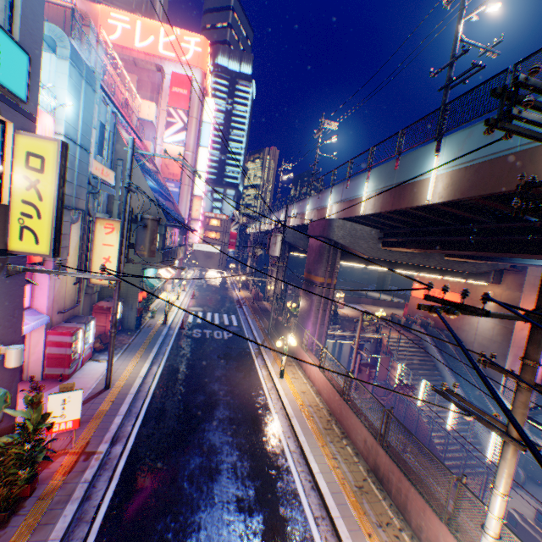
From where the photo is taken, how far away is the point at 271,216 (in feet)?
137

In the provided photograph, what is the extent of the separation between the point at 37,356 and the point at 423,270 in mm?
24722

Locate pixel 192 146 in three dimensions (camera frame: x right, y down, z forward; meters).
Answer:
(-10.77, -17.17, 37.25)

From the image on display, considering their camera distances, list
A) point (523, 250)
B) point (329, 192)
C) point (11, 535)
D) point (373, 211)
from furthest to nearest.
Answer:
point (329, 192) → point (373, 211) → point (523, 250) → point (11, 535)

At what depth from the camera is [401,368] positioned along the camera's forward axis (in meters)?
22.7

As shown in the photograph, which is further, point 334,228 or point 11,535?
point 334,228

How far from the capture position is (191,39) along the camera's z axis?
1396 inches

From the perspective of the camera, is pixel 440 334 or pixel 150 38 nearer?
pixel 440 334

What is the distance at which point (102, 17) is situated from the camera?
109 feet

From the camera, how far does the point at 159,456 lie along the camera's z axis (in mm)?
8375

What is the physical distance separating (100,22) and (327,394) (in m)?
48.0

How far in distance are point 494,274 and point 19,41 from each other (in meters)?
30.9

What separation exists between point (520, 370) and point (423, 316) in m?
30.0

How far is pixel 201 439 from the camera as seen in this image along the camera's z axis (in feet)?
30.8

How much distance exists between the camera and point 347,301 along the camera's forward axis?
40.9m

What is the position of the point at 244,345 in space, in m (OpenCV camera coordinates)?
(-1.84, 5.10, 18.66)

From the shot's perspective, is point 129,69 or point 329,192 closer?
point 329,192

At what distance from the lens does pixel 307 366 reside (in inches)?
585

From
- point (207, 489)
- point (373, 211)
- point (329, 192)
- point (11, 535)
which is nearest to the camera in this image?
point (11, 535)

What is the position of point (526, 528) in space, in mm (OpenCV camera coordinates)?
(12351, 12474, 13109)

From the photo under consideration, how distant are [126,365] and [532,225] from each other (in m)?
18.1

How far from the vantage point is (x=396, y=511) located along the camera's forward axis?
745 cm

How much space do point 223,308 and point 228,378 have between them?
47.3 ft
